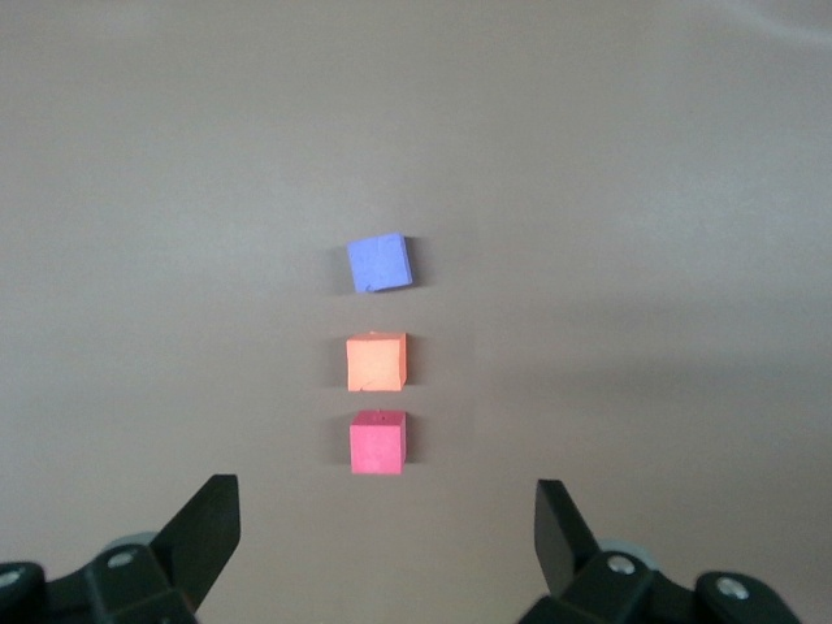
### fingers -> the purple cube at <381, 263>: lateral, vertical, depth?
0.034 m to the left, 0.088 m up and 0.418 m forward, relative to the hand.

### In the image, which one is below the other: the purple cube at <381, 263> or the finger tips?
In the image, the finger tips are below the purple cube at <381, 263>.

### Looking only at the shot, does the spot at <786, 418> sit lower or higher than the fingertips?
The spot at <786, 418> is higher in the shot.

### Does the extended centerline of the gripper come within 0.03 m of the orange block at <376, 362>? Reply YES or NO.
NO.

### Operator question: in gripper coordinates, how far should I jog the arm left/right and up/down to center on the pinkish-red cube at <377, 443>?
The alignment correction needed for the pinkish-red cube at <377, 443> in the gripper frame is 0.041 m to the left and 0.125 m down.

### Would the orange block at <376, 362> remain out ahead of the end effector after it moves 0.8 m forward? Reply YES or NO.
NO.

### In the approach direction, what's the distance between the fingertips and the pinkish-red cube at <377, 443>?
0.422 m ahead.

